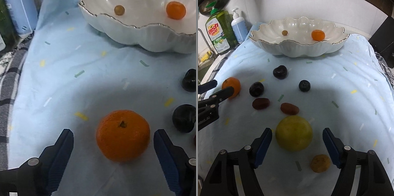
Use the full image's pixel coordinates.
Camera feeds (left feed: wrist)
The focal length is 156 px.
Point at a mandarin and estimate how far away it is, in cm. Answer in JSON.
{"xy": [123, 135], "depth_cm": 11.7}
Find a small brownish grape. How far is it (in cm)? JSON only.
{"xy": [119, 9], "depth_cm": 29.8}
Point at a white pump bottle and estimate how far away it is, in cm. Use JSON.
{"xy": [19, 3], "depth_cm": 22.4}
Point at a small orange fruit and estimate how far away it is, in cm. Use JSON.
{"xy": [176, 10], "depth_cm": 27.7}
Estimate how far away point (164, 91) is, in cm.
18.2
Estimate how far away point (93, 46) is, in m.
0.242
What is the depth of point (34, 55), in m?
0.233
